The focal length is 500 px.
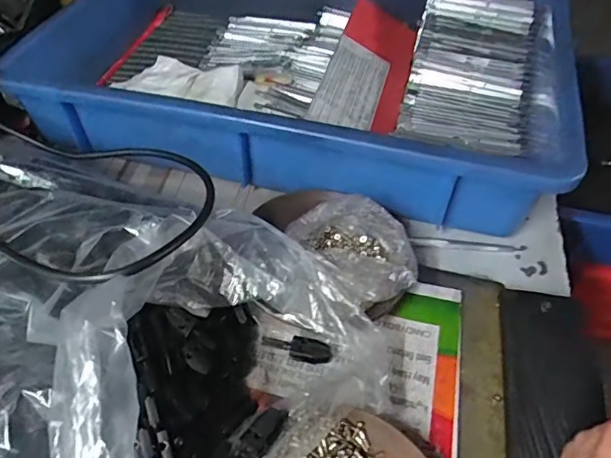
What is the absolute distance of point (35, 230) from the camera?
27.6 centimetres

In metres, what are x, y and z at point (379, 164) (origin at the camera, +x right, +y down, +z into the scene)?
(0.048, -0.043, 0.342)

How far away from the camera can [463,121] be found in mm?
418

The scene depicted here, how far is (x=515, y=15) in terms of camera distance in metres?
0.482

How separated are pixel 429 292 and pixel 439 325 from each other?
0.081 feet

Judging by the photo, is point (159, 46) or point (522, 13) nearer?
point (522, 13)

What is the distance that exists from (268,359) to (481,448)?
0.126m

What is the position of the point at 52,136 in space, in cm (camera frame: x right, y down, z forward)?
(-22.4, -8.2, 42.3)

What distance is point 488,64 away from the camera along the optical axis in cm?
46.0

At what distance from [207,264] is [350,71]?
24.7 centimetres

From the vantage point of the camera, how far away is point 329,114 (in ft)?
1.326

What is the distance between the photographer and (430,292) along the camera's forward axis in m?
0.341

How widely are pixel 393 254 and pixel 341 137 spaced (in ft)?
0.279

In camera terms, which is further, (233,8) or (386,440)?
(233,8)

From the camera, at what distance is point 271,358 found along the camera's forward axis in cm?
30.7

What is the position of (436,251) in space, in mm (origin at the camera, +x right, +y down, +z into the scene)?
(92, 16, 368)

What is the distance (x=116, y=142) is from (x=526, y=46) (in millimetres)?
370

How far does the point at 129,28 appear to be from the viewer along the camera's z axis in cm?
52.8

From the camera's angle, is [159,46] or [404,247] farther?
[159,46]

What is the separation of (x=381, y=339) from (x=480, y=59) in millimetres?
282

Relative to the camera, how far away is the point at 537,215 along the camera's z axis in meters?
0.384

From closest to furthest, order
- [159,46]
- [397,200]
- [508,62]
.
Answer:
[397,200], [508,62], [159,46]

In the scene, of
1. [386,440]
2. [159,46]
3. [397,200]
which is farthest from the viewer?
[159,46]
